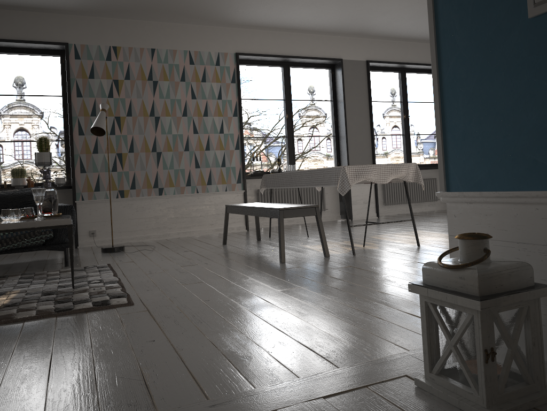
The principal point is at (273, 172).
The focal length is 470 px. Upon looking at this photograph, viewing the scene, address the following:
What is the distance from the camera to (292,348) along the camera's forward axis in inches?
75.2

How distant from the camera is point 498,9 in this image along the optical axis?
5.14 feet

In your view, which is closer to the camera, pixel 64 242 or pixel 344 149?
pixel 64 242

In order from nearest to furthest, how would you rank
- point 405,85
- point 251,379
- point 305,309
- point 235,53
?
point 251,379
point 305,309
point 235,53
point 405,85

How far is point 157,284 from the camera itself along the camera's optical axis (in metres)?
3.37

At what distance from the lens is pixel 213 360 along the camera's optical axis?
1812mm

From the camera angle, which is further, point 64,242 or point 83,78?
point 83,78

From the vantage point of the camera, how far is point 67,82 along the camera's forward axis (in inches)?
238

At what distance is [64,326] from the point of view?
2419mm

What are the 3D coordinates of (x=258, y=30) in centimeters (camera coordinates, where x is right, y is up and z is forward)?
(-23, 216, 715)

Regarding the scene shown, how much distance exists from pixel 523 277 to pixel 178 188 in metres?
5.59

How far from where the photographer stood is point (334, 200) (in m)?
7.87

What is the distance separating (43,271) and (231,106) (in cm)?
354

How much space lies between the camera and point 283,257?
156 inches

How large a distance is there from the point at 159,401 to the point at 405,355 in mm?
885

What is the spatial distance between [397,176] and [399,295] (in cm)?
191

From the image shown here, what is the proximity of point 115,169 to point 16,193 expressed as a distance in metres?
1.54

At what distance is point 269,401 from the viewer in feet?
4.76

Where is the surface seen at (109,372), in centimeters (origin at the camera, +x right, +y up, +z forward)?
(-61, -74, 176)

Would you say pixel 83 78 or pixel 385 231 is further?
pixel 83 78

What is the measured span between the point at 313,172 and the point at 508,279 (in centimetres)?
332

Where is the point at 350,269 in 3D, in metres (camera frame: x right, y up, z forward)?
(0.57, -0.71, 3.51)

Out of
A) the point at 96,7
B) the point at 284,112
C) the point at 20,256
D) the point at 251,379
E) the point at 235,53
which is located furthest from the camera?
the point at 284,112
